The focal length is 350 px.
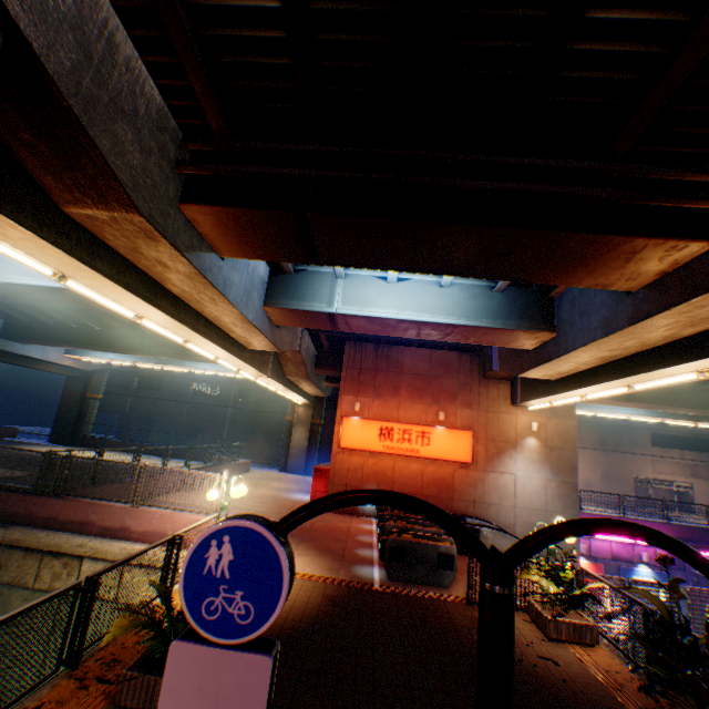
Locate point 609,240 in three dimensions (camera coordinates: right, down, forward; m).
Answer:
(4.63, -2.06, 6.43)

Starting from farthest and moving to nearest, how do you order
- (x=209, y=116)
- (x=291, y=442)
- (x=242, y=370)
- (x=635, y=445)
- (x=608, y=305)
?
(x=635, y=445) > (x=291, y=442) > (x=242, y=370) > (x=608, y=305) > (x=209, y=116)

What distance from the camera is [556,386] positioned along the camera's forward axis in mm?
13820

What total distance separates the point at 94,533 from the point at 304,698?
8.65 m

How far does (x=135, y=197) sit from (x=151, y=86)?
1848 mm

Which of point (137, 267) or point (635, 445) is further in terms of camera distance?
point (635, 445)

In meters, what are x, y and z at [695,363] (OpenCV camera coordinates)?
(7.79, 0.22, 8.10)

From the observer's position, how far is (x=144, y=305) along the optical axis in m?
8.55

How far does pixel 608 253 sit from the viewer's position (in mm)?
6797

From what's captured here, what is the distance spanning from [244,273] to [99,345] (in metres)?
19.8

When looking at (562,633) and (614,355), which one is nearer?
(562,633)

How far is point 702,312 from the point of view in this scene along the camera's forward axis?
6.94 metres

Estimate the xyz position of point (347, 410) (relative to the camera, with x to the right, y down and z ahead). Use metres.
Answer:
(-0.38, 2.96, 18.73)

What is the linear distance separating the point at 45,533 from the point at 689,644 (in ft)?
46.4

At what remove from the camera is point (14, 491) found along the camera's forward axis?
10.7 m

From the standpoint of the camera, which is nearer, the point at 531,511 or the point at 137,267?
the point at 137,267

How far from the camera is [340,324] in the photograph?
13031mm

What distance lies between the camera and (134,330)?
79.2 feet

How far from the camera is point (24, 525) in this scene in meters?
10.5

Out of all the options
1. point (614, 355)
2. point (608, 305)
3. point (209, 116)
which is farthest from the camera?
point (614, 355)

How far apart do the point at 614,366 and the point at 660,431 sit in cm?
4244

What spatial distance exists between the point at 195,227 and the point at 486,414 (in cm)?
1602

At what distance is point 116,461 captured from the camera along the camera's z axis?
427 inches
